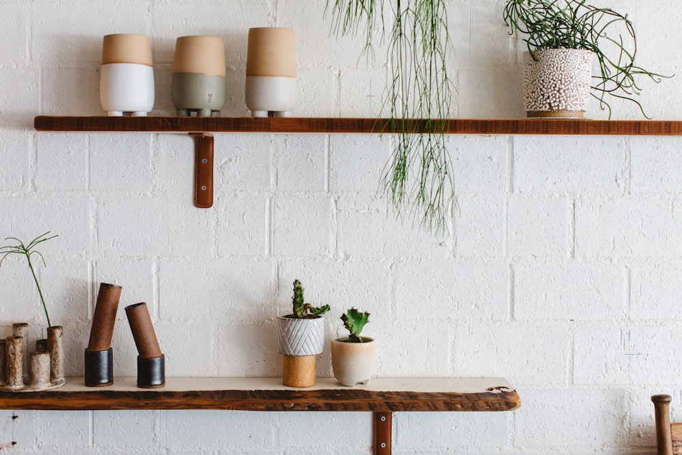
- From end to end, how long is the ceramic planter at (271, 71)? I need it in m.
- ~0.26 m
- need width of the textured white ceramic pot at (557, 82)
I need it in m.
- ~0.25 m
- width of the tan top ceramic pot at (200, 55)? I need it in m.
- ~0.15 m
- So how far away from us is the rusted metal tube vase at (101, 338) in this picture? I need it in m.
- ~2.99 m
